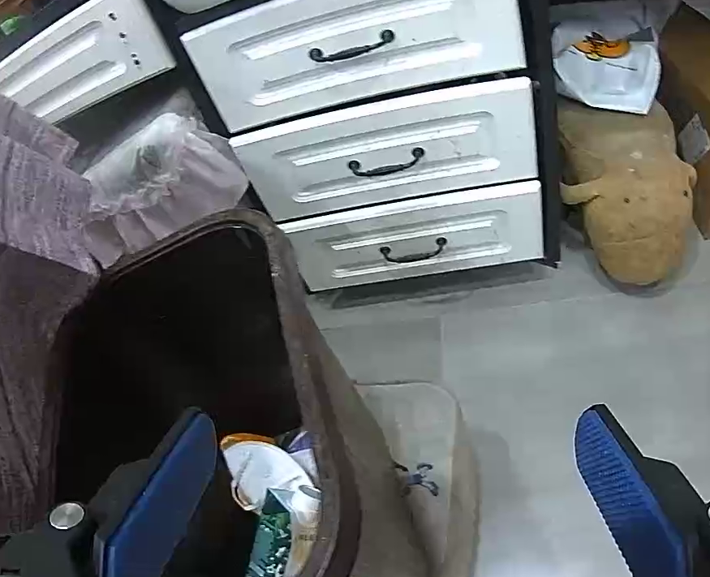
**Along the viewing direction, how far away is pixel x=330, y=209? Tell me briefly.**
Somewhere near 78.8 centimetres.

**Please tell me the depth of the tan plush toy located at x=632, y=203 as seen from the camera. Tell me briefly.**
68.0 centimetres from the camera.

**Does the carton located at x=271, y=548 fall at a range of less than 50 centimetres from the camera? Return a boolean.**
True

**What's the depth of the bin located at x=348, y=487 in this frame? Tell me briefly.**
Around 21.6 centimetres.

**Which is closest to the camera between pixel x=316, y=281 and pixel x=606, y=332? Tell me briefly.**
Pixel x=606, y=332.

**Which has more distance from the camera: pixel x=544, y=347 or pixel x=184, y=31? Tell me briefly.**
That's pixel x=544, y=347.

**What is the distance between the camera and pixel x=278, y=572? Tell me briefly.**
I'd say 37.7 centimetres.

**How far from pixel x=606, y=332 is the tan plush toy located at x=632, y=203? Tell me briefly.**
That's roughly 22.6 centimetres.

